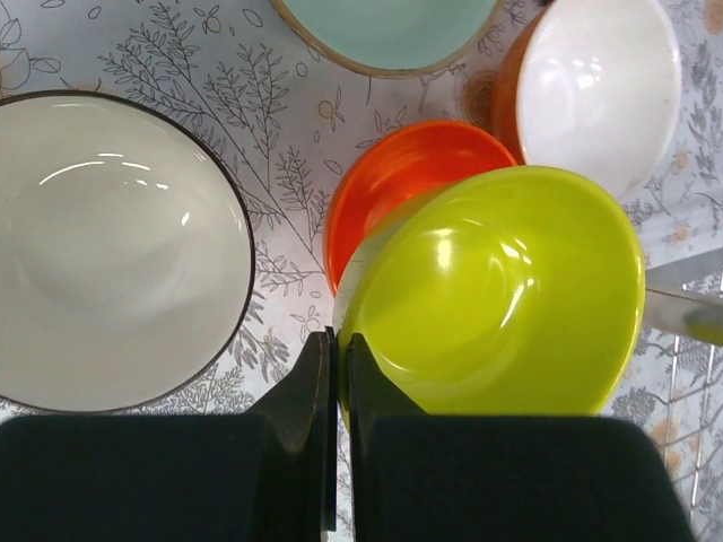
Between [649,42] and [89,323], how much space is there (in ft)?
1.033

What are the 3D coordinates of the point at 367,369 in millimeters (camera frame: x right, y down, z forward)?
(1, 22, 108)

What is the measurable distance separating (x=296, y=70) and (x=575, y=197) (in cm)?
15.2

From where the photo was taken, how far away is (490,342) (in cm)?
19.7

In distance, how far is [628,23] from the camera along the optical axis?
257 millimetres

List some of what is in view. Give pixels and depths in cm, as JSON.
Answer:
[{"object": "cloth", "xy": [286, 125], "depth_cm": 24.4}]

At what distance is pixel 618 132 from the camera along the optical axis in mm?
288

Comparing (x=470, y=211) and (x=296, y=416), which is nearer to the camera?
(x=296, y=416)

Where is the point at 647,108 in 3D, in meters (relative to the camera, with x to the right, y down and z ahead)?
(0.163, -0.092, 0.280)

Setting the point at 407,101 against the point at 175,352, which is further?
the point at 407,101

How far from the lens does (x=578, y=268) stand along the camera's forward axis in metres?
0.180

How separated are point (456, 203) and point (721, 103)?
34.1cm

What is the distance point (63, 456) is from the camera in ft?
0.106

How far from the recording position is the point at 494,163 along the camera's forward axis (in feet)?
0.798

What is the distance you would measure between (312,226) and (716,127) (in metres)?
0.338

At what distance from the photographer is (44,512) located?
30 mm

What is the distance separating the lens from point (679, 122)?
0.365 metres

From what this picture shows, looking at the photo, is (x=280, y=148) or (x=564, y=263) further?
(x=280, y=148)
